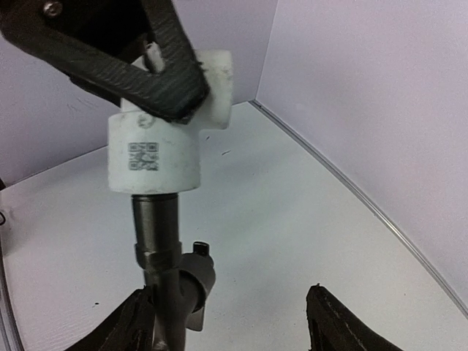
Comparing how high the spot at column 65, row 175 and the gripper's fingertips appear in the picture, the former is higher.
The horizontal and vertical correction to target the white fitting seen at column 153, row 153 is 1.1 in to the left and 2.3 in up.
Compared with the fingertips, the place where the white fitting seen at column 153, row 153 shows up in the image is higher.
